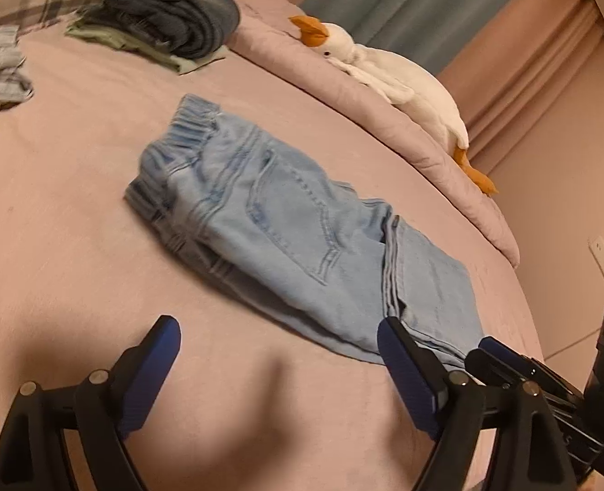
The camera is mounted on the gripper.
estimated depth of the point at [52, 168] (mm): 126
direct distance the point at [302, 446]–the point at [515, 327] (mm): 631
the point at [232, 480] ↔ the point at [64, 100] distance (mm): 303
